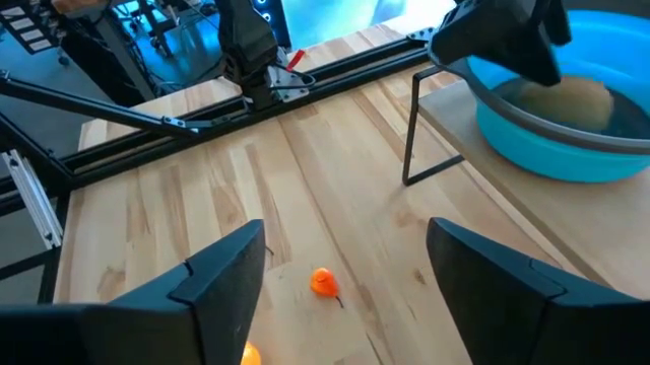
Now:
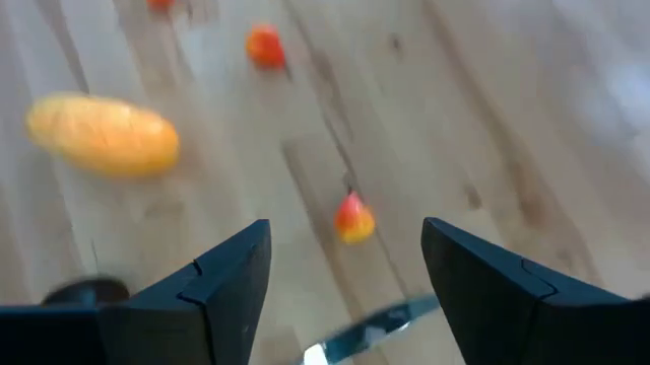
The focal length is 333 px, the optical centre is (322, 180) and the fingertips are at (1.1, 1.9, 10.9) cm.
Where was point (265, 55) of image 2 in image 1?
[324, 289]
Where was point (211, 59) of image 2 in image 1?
[285, 292]
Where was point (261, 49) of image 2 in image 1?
[321, 285]
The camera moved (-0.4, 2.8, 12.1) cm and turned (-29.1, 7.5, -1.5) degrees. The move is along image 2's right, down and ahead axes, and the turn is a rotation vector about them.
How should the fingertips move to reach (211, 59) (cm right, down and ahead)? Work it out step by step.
Match in image 1: (285, 292)
Lens distortion: small
With the camera's turn undone = (285, 292) rotated by (29.1, -7.5, 1.5) degrees = (241, 117)
Disparity in y = 117 − 59 = 58 px
Pixels from centre = 117 − 180 = -63 px
Depth = (focal length × move down − pixels from centre × move ahead) ÷ disparity = (333 × 2.8 − (-63) × 12.1) ÷ 58 = (932.4 − (-762.3)) ÷ 58 = 1694.7 ÷ 58 = 29.2 cm
Right of the camera ≈ -9.8 cm
Down from the camera ≈ -10.7 cm
Offset = (right, down, depth) − fingertips = (-9.8, -10.7, 29.2) − (1.1, 1.9, 10.9) = (-10.9, -12.6, 18.3) cm
If I closed now, would that point be between the fingertips? no
